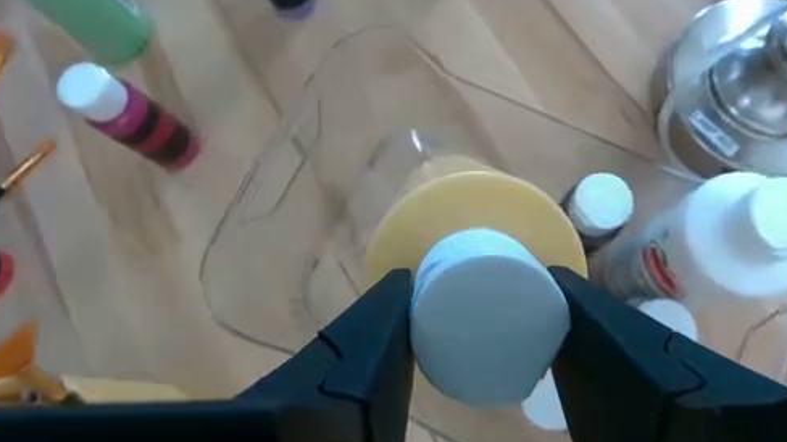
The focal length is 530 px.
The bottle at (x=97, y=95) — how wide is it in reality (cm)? 3.1cm
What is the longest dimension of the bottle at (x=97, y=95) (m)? 0.096m
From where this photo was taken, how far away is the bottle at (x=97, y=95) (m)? 0.285m
